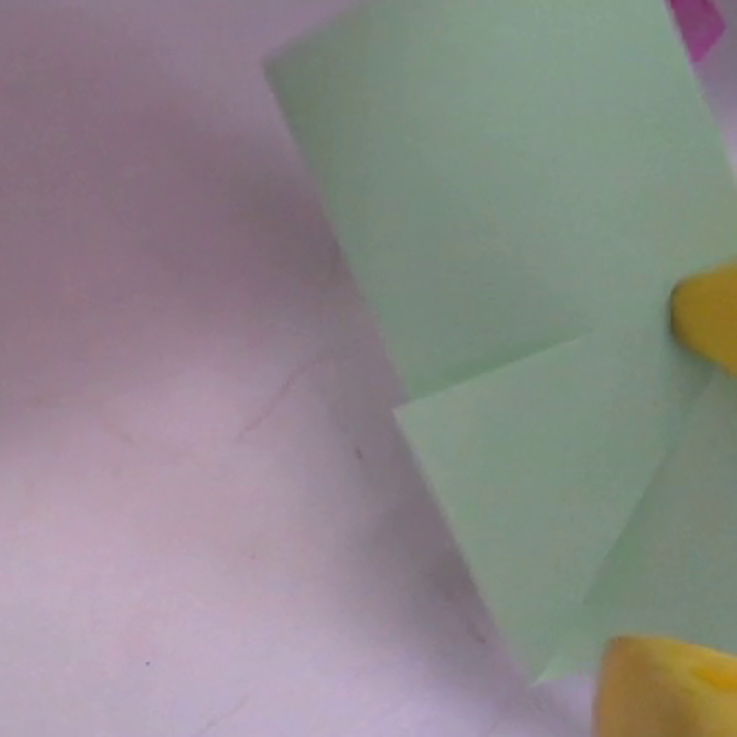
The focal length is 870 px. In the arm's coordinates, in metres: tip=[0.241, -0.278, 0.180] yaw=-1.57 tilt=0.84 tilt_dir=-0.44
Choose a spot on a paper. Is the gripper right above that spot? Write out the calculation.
Paper: at (501, 124)
Going straight down, the gripper lands at: (21, 645)
Error right in the picture ≈ 0.085 m
Error up in the picture ≈ 0.120 m
Picture right, in the arm's axes = (cos(yaw), sin(yaw)) = (cos(-1.57), sin(-1.57)) = (0.001, -1.000)
Picture up, in the arm's axes = (-sin(yaw), cos(yaw)) = (1.000, 0.001)
Move = error right · picture right + error up · picture up = 0.085 · (0.001, -1.000) + 0.120 · (1.000, 0.001) = (0.120, -0.085) m
New position = tip + move = (0.241, -0.278) + (0.120, -0.085) = (0.361, -0.363) m
Length of the move = √(0.120² + (-0.085)²) = 0.147 m
Lined up (within 0.02 m)? 0.147 ≥ 0.02, so no
